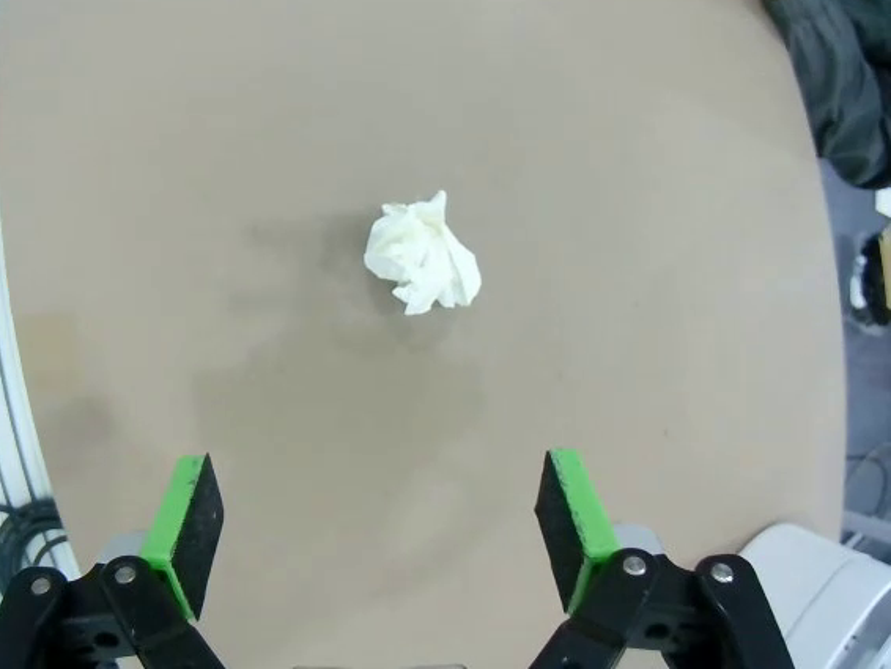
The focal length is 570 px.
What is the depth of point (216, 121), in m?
0.304
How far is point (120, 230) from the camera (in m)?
0.298
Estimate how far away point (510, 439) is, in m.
0.329
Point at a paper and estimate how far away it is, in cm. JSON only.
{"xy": [413, 251], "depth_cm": 28.5}
